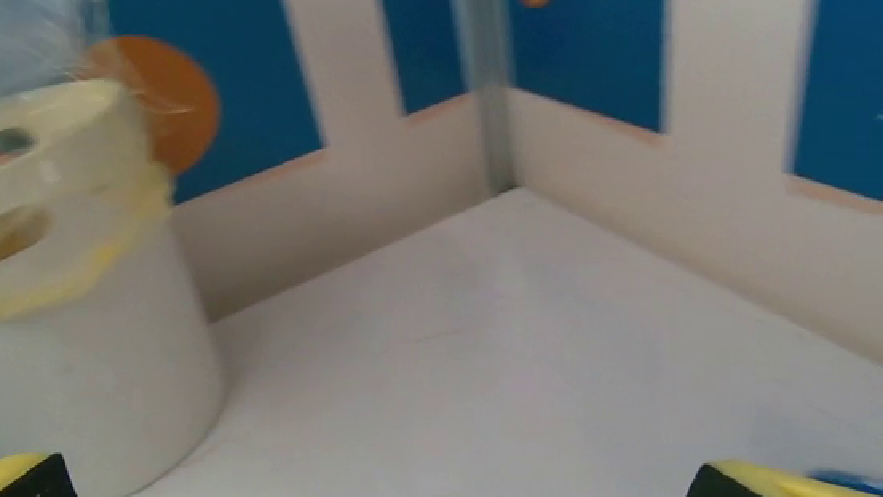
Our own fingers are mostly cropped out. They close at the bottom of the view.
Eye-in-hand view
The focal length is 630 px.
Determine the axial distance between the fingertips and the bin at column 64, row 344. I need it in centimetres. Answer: approximately 30.3 centimetres
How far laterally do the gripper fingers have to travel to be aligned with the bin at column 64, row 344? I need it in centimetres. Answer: left by 22.3 centimetres
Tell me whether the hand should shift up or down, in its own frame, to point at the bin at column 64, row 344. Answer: down
